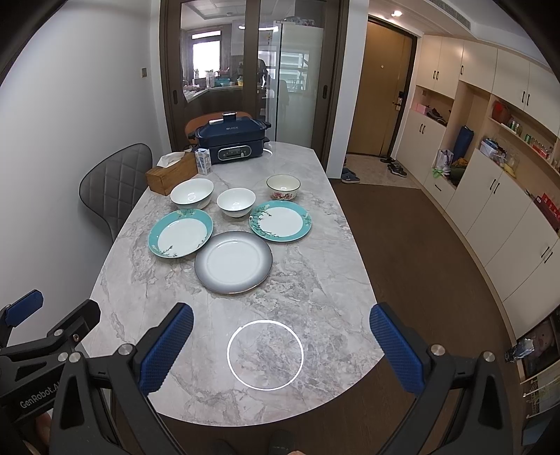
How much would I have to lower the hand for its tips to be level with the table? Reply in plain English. The drop is 12.9 inches.
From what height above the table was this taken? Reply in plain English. It's 17.6 inches up.
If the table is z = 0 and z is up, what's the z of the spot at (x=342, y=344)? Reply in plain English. Its height is 0.0 inches.
